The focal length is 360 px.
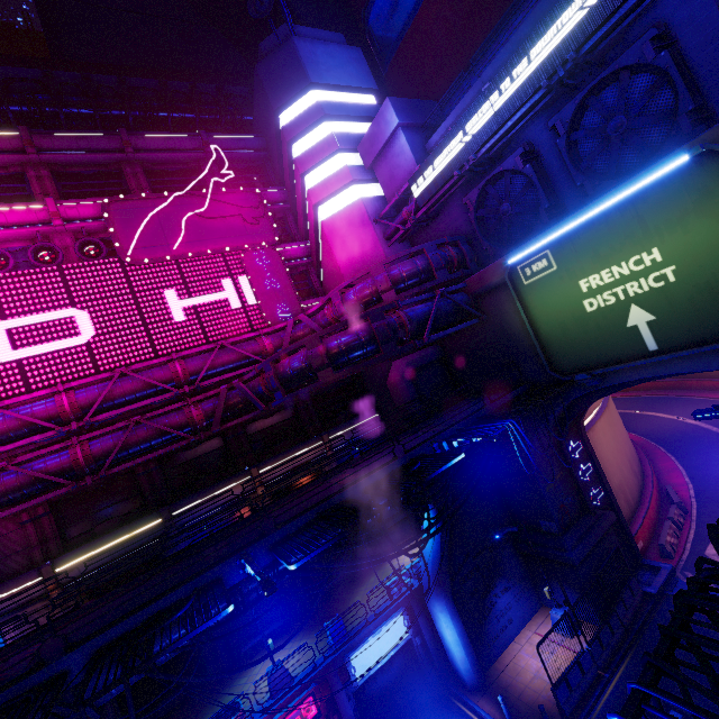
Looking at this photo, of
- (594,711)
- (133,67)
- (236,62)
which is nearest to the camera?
(594,711)

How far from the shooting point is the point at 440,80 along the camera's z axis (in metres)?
26.2

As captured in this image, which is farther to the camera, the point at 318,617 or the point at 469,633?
the point at 318,617

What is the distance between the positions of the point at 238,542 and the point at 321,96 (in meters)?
28.6

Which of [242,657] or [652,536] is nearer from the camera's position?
[242,657]

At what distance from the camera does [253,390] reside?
19047 mm

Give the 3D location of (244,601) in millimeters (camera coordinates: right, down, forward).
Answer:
(-3761, 7908, 11742)

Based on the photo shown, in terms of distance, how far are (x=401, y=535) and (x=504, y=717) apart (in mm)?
11468

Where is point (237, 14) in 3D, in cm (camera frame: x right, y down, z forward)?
(-1216, -3447, 3588)

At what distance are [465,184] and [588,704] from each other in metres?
24.7

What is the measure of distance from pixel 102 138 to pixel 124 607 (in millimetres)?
26289

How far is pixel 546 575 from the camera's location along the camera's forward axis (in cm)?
1989

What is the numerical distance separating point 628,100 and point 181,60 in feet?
200

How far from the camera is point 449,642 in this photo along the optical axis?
1772cm

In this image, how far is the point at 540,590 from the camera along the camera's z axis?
2058 centimetres

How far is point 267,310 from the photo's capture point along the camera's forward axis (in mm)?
24031

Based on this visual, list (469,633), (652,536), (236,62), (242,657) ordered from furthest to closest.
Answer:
(236,62) > (652,536) > (242,657) > (469,633)

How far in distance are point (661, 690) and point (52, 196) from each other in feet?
99.3

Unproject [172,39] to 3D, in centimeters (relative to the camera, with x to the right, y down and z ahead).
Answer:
(-2499, -4270, 4803)

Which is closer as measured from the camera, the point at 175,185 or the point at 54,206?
the point at 54,206

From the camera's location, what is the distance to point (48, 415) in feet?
54.5

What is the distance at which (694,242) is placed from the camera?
10.8 metres

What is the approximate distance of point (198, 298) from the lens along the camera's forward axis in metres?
22.2
